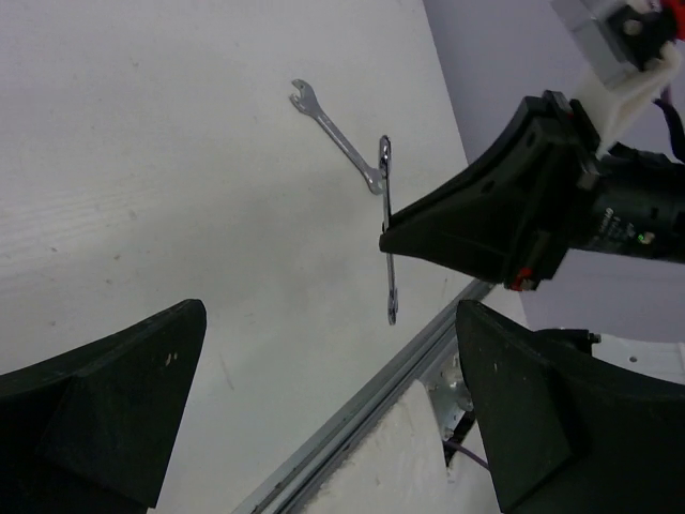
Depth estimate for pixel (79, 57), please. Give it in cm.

25.1 cm.

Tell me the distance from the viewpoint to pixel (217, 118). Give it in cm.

32.4 cm.

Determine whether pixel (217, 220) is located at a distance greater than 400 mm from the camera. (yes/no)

No.

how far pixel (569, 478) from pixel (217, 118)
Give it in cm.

32.4 cm.

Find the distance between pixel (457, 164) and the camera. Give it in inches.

27.3 in.

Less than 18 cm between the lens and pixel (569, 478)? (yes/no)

Yes.

